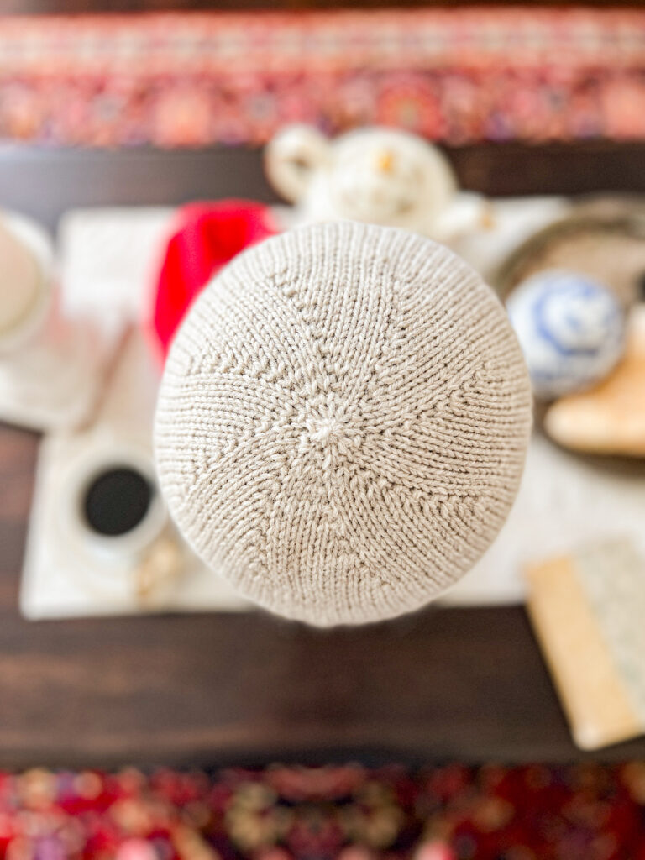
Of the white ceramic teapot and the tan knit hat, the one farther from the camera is the white ceramic teapot.
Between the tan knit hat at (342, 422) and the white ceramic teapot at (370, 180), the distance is 329 millimetres.
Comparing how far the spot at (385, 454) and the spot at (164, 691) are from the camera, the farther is the spot at (164, 691).
